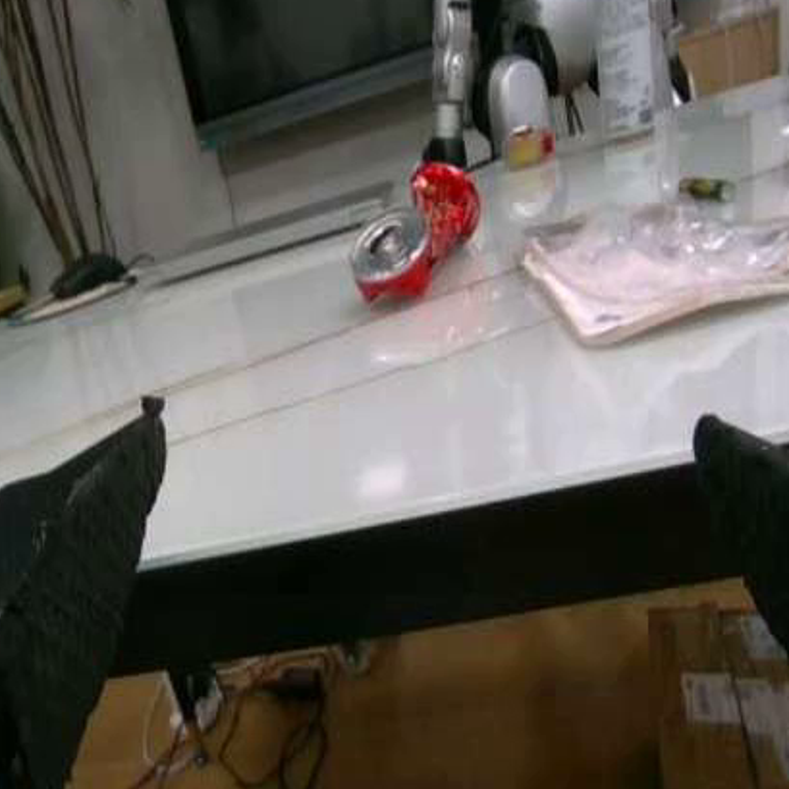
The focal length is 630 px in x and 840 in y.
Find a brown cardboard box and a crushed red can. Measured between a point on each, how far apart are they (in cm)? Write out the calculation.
Brown cardboard box: at (703, 745), depth ≈ 80.5 cm
Crushed red can: at (402, 244), depth ≈ 39.4 cm
Difference across the image ≈ 57.9 cm
Depth difference = 80.5 - 39.4 = 41.1 cm
Straight-line distance = sqrt(difference across the image^2 + depth difference^2) = sqrt(57.9^2 + 41.1^2) = 71.0 cm
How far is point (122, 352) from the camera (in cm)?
51.5
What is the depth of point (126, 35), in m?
2.460
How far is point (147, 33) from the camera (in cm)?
245.0
